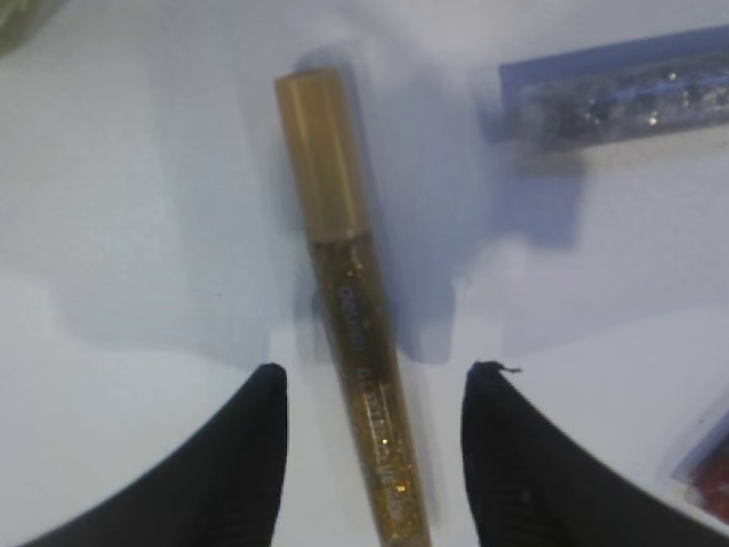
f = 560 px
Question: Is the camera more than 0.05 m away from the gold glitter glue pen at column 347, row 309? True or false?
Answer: True

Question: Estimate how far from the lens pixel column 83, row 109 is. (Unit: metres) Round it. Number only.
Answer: 0.11

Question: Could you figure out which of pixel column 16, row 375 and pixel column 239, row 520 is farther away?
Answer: pixel column 16, row 375

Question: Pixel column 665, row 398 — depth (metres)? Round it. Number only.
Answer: 0.15

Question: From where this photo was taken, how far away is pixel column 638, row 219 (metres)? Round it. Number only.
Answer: 0.13

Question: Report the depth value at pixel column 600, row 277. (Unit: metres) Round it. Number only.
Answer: 0.13

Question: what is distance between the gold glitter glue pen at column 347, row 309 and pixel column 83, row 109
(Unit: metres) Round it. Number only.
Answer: 0.07

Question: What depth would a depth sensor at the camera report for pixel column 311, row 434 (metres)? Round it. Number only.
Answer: 0.15

